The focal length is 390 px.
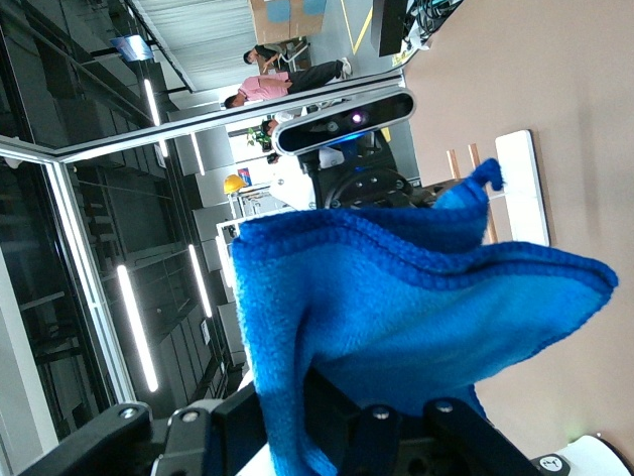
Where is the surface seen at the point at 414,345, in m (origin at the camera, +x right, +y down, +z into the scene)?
(0.035, 0.038, 0.139)

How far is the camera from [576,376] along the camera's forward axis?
781 mm

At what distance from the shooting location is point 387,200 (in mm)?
256

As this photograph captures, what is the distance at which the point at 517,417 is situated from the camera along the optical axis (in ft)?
3.47

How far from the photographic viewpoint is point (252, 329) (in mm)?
113

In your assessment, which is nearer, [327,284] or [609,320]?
[327,284]

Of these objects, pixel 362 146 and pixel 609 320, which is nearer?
pixel 362 146

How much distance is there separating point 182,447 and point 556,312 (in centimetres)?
13.1

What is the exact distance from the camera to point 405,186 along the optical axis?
26.6 centimetres

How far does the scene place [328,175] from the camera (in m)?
0.27

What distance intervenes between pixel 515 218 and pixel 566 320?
78.0 cm

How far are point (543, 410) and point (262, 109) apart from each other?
115.1cm

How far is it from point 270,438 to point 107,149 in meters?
1.36

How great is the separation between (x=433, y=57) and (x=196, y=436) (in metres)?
1.15

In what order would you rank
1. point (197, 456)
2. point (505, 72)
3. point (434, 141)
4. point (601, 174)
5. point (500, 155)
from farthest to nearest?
point (434, 141) → point (500, 155) → point (505, 72) → point (601, 174) → point (197, 456)

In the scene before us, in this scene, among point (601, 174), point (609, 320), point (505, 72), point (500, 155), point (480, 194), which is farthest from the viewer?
point (500, 155)

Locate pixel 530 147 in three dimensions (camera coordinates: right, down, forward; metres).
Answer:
(0.412, -0.174, 0.744)

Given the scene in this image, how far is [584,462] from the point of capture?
74.8 centimetres

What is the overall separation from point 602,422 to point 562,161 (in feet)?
1.64

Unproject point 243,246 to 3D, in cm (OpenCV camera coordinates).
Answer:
(-2.0, 0.2, 10.7)

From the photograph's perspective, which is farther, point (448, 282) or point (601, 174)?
point (601, 174)

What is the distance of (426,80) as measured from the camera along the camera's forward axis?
3.673 feet

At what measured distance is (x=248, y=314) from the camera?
11.1 cm
